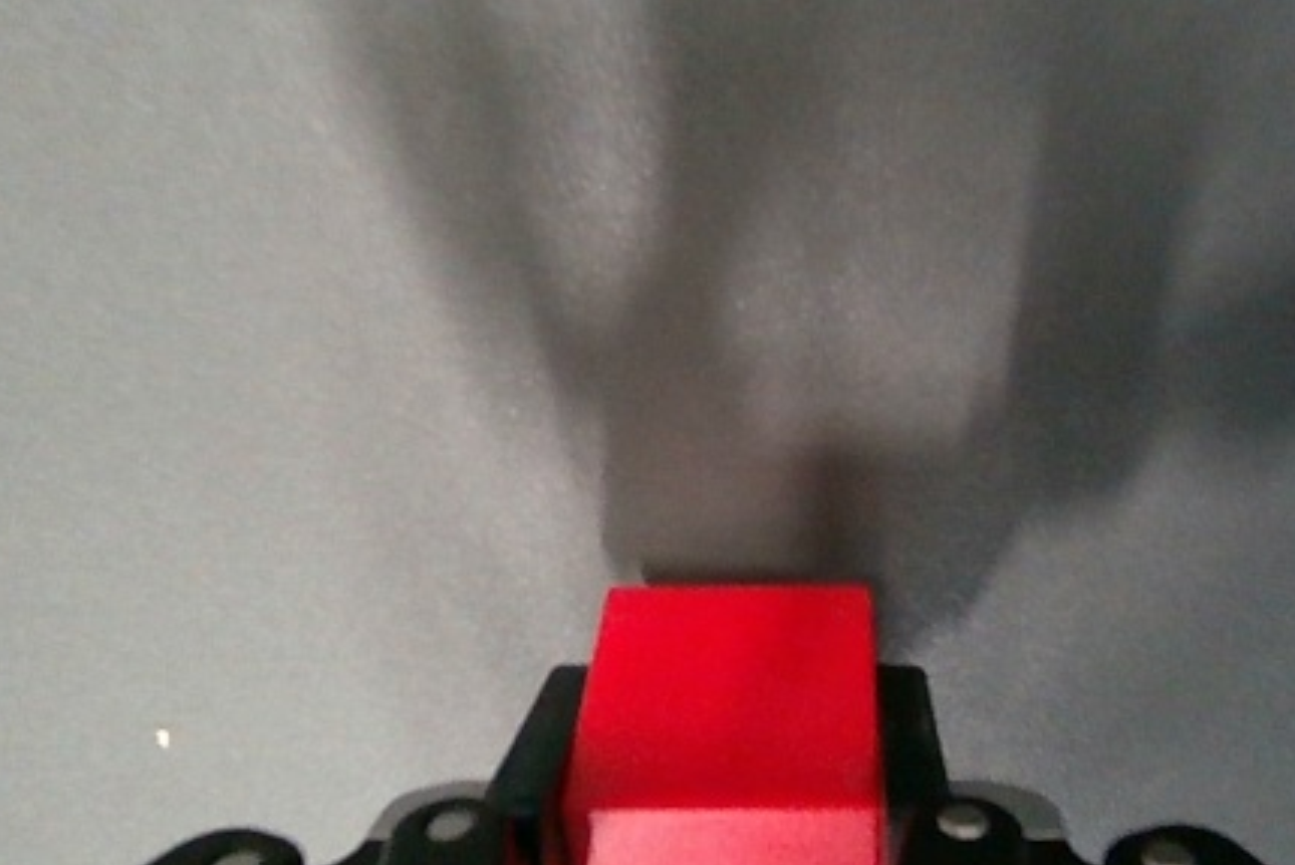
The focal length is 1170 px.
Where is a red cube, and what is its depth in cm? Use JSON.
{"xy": [730, 770], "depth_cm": 12.7}
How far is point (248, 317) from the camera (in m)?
0.141
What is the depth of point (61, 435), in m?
0.154
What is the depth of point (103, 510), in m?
0.162
